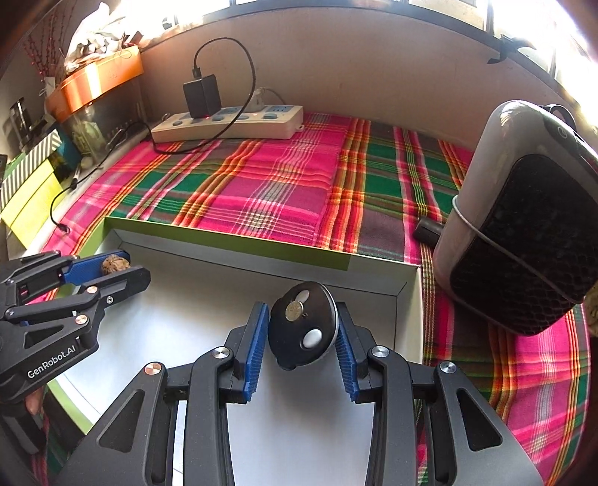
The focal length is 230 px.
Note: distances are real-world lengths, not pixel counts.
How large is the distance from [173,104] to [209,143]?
0.234 m

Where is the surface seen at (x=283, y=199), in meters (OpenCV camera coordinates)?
(-0.012, -0.044, 0.193)

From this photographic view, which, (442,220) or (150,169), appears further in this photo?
(150,169)

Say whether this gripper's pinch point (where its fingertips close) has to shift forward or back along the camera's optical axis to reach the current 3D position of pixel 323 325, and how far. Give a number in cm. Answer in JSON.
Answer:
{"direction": "back", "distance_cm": 3.3}

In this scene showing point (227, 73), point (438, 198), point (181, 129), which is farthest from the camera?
point (227, 73)

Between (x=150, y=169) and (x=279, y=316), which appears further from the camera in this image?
(x=150, y=169)

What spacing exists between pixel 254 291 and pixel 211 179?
14.3 centimetres

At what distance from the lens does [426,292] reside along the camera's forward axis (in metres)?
0.137

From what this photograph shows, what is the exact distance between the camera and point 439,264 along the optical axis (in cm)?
12.2

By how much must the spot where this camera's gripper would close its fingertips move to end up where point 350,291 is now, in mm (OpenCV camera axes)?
(32, -12, 8)

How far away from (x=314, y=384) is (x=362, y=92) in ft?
1.239

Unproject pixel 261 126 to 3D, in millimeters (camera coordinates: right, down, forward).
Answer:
(-46, -159, 263)

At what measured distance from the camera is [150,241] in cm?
15.5

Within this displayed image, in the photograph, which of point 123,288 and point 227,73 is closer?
point 123,288

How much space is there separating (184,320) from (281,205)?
11.7cm

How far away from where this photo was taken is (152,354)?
0.380 ft

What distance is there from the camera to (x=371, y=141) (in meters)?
0.268

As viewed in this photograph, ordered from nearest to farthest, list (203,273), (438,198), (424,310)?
1. (424,310)
2. (203,273)
3. (438,198)

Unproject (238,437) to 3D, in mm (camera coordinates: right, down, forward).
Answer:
(-31, 99, 89)

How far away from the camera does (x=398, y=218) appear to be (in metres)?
0.178

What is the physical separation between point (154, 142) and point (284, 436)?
0.443 m

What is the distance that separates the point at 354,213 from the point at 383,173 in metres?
0.080

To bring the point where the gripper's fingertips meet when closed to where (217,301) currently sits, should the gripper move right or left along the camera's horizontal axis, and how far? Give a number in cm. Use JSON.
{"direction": "left", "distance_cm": 5.2}

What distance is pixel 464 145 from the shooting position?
0.920ft

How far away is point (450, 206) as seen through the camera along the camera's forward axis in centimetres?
19.0

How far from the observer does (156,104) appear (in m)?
0.368

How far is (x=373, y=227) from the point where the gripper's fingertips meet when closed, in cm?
9.0
